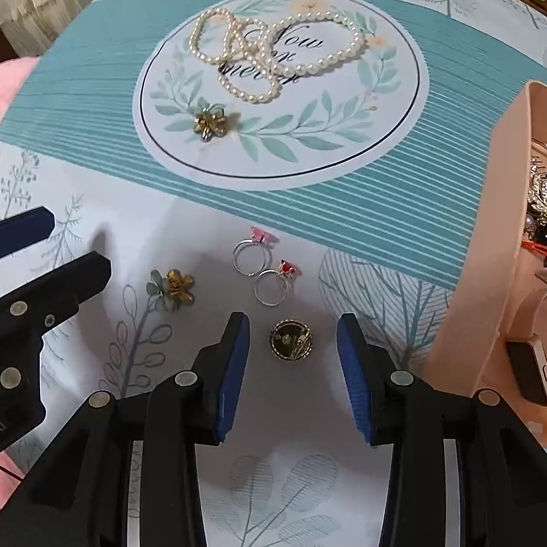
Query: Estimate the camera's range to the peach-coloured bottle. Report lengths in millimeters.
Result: I don't see the peach-coloured bottle anywhere in the frame.
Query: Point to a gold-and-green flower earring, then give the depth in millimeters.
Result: x=172, y=288, 141 millimeters
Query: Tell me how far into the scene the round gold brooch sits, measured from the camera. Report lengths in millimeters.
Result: 132 millimeters
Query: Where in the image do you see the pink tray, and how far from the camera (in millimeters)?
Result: x=502, y=266, 93 millimeters
